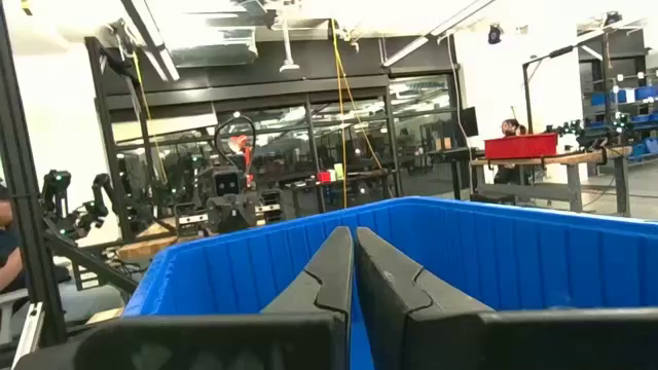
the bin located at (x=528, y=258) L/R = right
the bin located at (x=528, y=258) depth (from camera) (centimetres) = 41.3
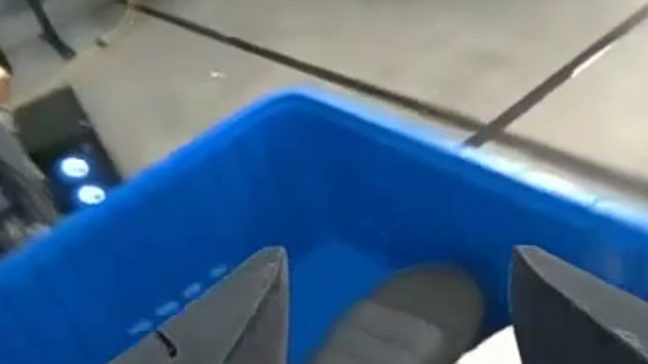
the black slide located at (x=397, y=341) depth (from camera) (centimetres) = 48.1
